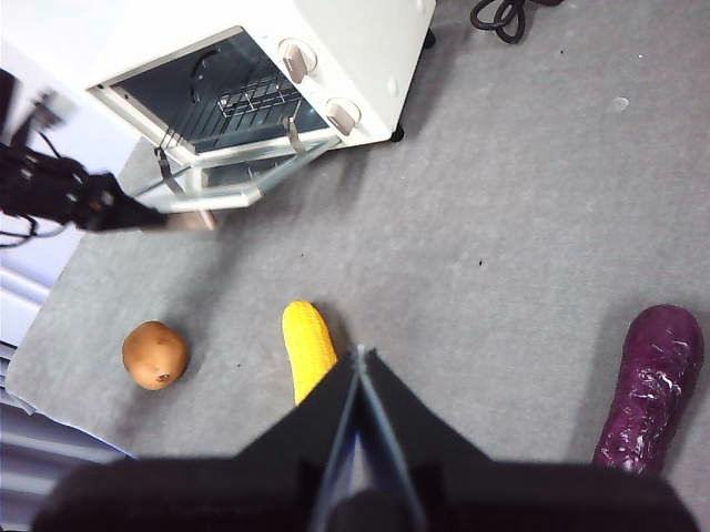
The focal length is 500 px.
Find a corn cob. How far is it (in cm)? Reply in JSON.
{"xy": [307, 345], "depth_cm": 45.0}
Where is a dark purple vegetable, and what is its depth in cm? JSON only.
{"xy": [649, 389], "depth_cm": 28.5}
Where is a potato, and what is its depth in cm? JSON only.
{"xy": [154, 354], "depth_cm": 54.1}
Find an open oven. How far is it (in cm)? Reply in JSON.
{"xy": [333, 54], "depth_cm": 45.0}
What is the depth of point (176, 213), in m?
0.534
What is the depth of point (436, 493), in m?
0.061
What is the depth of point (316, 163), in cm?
62.9
